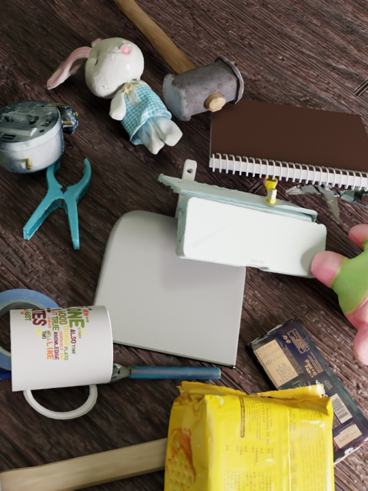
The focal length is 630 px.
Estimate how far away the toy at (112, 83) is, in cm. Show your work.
Opposite edges: (65, 59), (182, 136)
Actual size ≈ 17.7 cm
Size in pixels = √((182 - 65)² + (136 - 59)²) = 140 px
Distance = focal length · actual size / size in pixels = 630 · 17.7 / 140 = 79.7 cm
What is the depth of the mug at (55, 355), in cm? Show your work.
Opposite edges: (61, 308), (61, 419)
Actual size ≈ 10.6 cm
Size in pixels = 419 - 308 = 111 px
Distance = focal length · actual size / size in pixels = 630 · 10.6 / 111 = 60.2 cm
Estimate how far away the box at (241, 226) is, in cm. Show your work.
Opposite edges: (160, 175), (310, 276)
Actual size ≈ 21.0 cm
Size in pixels = √((310 - 160)² + (276 - 175)²) = 181 px
Distance = focal length · actual size / size in pixels = 630 · 21.0 / 181 = 73.1 cm
